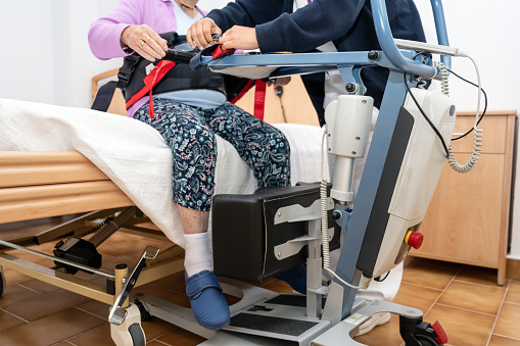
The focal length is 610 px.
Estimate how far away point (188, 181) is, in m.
1.670
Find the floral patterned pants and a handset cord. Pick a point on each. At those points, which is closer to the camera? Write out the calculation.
Floral patterned pants: at (203, 147), depth ≈ 169.8 cm
Handset cord: at (326, 219), depth ≈ 153.4 cm
Comparison: 153.4 < 169.8
Closer to the camera: handset cord
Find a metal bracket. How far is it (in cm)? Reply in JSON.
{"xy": [129, 286], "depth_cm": 167.2}
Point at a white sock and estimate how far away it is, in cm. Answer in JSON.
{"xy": [196, 253], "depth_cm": 168.9}
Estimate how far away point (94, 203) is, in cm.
159.3
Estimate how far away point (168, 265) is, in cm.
186.1
